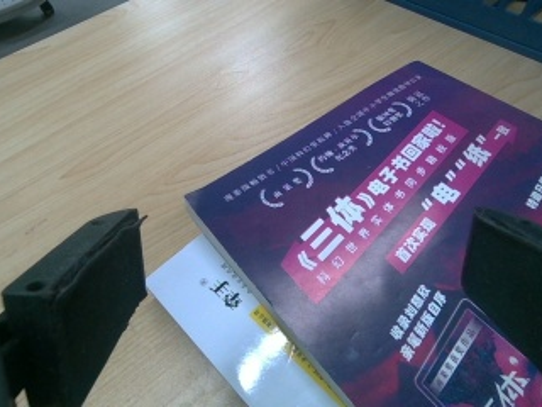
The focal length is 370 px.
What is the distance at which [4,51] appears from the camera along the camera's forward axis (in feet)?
4.76

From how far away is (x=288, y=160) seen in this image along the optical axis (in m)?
0.19

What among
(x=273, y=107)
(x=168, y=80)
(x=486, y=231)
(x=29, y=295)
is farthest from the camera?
(x=168, y=80)

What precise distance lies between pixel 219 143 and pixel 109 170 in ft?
0.24

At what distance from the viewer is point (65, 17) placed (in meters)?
1.58

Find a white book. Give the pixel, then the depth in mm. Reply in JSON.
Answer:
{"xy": [217, 297], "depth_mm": 165}

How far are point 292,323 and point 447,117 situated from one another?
5.58 inches

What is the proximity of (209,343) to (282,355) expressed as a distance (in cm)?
3.1

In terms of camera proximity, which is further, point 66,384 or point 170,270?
point 170,270

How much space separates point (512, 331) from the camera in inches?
3.18

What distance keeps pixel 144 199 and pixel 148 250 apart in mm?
36

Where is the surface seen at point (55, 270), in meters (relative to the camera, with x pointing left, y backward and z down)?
(0.038, -0.063, 0.012)

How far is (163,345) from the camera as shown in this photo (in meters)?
0.17

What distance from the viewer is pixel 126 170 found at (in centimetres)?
23.8

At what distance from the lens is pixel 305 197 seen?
17.6 cm

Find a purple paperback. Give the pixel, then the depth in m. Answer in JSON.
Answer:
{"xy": [412, 221], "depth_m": 0.166}

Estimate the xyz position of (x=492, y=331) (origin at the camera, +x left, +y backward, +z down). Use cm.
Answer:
(-8.2, -13.7, 4.8)

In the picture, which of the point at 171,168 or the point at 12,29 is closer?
the point at 171,168

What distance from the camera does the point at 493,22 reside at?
28.1 centimetres
